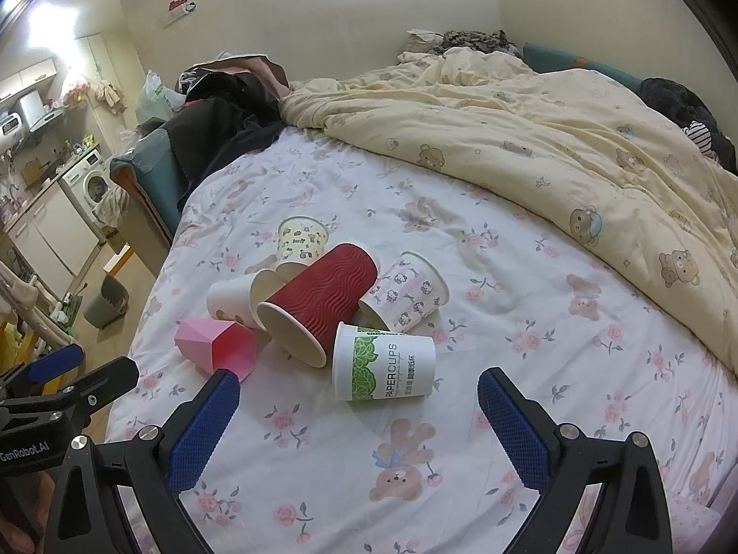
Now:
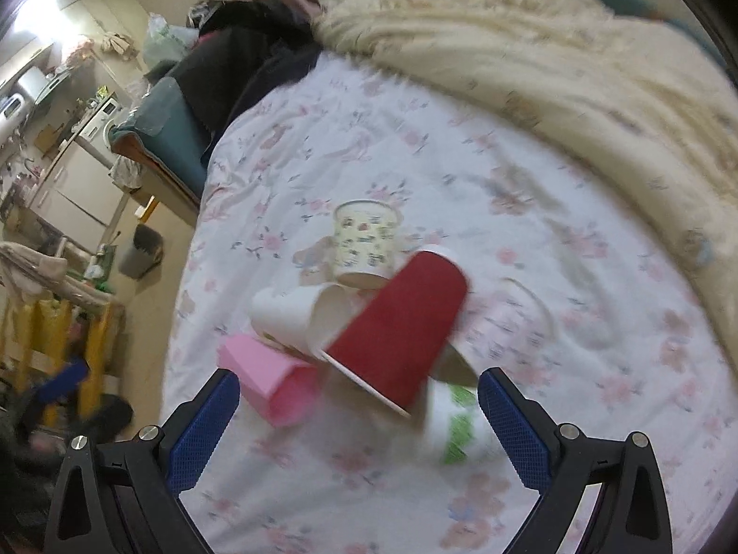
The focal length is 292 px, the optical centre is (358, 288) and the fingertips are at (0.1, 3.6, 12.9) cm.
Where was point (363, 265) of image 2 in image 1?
[295, 257]
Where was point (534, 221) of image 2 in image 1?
[438, 232]
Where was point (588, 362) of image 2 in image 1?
[494, 323]
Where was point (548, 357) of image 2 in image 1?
[454, 321]
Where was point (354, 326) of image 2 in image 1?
[282, 290]
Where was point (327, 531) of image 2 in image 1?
[257, 494]
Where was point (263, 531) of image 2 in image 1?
[195, 497]
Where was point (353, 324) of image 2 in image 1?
[281, 289]
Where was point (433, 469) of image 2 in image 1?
[355, 417]
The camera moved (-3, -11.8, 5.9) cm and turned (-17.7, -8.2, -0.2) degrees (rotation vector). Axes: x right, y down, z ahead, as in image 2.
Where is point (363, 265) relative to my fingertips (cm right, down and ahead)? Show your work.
Match in image 1: (295, 257)
Lens distortion: small
Without the rotation = (295, 257) rotated by (17.7, 8.2, 0.2) degrees = (335, 161)
Parallax in y = 161 - 265 = -104 px
Pixels from centre = 161 - 288 = -127 px
Depth = (focal length * move down - pixels from centre * move ahead) / parallax = (292 * (-11.8) - (-127) * 5.9) / (-104) = (-3445.6 - (-749.3)) / (-104) = -2696.3 / (-104) = 25.9 cm
Right of the camera = (x - centre x) * depth / focal length = (363 - 358) * 25.9 / 292 = 0.4 cm
Down from the camera = (y - centre y) * depth / focal length = (265 - 288) * 25.9 / 292 = -2.0 cm
Offset = (right, down, depth) - fingertips = (0.4, -2.0, 25.9) - (0.1, 3.6, 12.9) = (0.3, -5.6, 13.0) cm
Is that point where the fingertips would close? no
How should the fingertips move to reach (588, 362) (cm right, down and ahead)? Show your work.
Match in image 1: (494, 323)
Lens distortion: too large to triangulate
Estimated depth ~ 20.1 cm
Right of the camera ~ 21.4 cm
Down from the camera ~ 6.9 cm
Offset = (right, down, depth) - fingertips = (21.4, 6.9, 20.1) - (0.1, 3.6, 12.9) = (21.3, 3.3, 7.2) cm
Is that point where the fingertips would close? no
